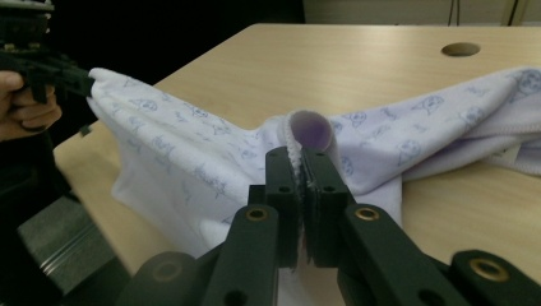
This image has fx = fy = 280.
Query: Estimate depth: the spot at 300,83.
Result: about 47.2 centimeters
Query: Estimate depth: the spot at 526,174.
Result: about 24.5 centimeters
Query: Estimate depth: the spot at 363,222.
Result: about 6.6 centimeters
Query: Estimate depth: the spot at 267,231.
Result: about 6.3 centimeters
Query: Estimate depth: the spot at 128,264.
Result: about 28.4 centimeters
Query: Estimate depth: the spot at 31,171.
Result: about 41.9 centimeters
